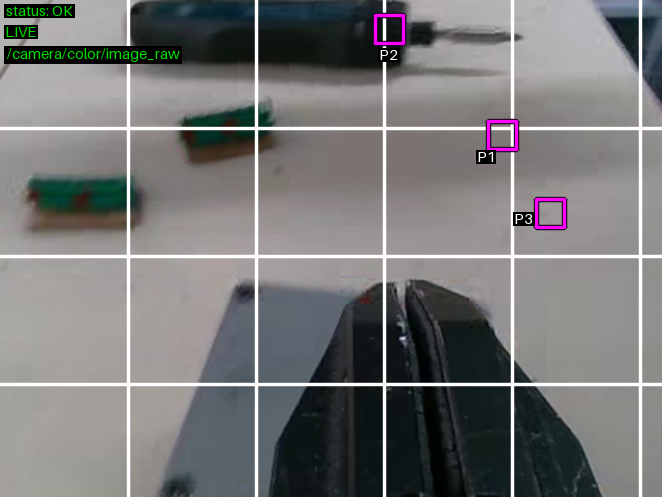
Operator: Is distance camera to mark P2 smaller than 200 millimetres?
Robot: no
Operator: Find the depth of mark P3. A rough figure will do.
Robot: ~291 millimetres
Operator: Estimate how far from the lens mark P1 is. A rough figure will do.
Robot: ~335 millimetres
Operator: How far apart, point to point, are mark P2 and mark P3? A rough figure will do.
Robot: ~148 millimetres
